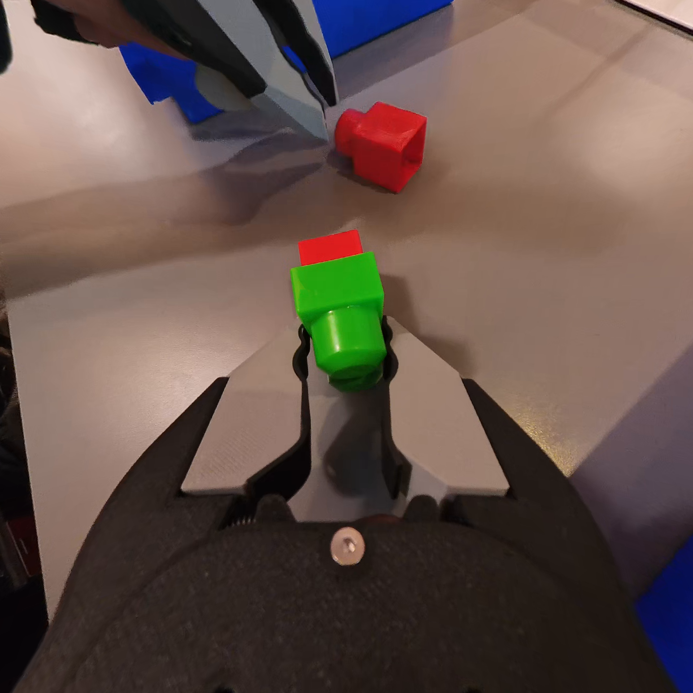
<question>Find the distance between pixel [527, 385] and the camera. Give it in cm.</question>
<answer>15.0 centimetres</answer>
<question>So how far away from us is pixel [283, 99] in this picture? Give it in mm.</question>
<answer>153 millimetres</answer>
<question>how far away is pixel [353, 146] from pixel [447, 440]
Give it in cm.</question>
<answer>19.7 centimetres</answer>
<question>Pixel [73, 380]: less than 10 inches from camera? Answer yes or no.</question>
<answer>Yes</answer>
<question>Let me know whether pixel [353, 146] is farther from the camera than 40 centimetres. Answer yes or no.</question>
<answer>No</answer>
